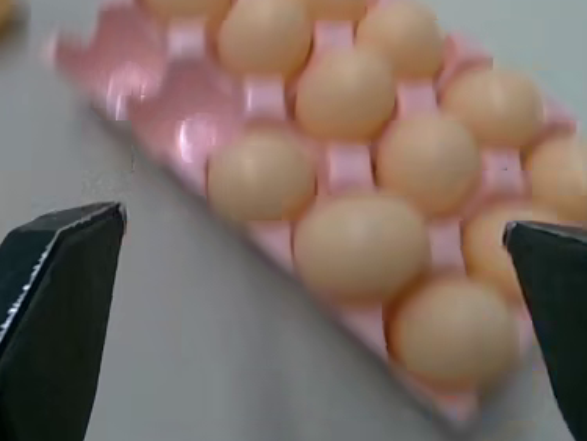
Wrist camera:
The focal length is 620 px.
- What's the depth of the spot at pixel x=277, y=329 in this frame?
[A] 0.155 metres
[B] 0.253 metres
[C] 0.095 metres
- B
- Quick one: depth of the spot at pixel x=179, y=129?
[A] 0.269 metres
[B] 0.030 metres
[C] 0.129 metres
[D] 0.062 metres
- A
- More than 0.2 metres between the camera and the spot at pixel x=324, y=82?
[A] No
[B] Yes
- B
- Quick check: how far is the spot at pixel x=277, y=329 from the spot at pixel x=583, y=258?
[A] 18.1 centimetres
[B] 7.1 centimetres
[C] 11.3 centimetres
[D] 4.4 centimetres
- A
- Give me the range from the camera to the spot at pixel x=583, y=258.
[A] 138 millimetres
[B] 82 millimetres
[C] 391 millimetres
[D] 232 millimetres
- B
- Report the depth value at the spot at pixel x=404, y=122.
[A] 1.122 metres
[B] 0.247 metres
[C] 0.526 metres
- B
